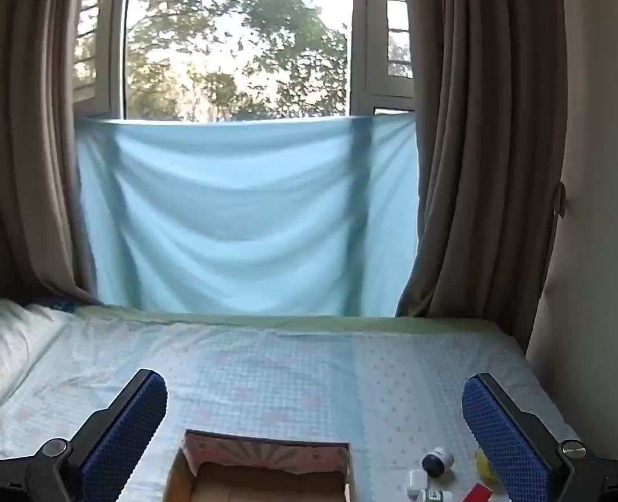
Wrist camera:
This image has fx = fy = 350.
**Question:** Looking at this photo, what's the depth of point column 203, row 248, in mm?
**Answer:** Maybe 1284 mm.

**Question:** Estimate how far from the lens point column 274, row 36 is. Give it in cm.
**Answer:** Roughly 106.0 cm from the viewpoint.

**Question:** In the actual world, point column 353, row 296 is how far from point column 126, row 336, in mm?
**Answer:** Approximately 833 mm.

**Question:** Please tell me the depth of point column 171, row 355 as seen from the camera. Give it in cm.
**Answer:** Approximately 92.8 cm.

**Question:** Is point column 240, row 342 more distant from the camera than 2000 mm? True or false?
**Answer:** false

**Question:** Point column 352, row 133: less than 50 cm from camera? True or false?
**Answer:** false

